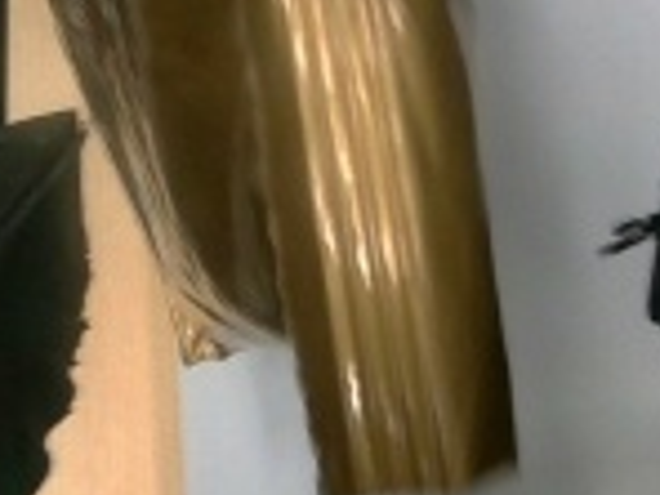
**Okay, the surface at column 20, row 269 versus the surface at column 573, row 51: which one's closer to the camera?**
surface at column 20, row 269

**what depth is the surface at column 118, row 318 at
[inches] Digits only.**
12.5

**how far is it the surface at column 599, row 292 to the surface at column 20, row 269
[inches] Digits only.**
10.1

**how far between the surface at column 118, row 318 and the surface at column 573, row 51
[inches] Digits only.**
6.9

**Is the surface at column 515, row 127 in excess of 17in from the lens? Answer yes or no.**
no

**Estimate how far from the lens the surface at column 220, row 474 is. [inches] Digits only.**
11.6

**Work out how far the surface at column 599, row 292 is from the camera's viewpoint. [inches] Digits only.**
12.2

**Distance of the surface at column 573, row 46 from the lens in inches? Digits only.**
12.7

